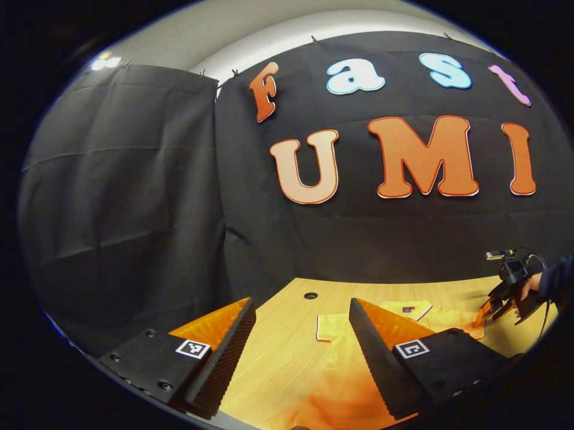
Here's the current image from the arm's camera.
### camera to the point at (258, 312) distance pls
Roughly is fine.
578 millimetres, roughly.

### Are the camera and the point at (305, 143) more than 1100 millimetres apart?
No.

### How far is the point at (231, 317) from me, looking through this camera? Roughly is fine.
The point at (231, 317) sits about 112 millimetres away.

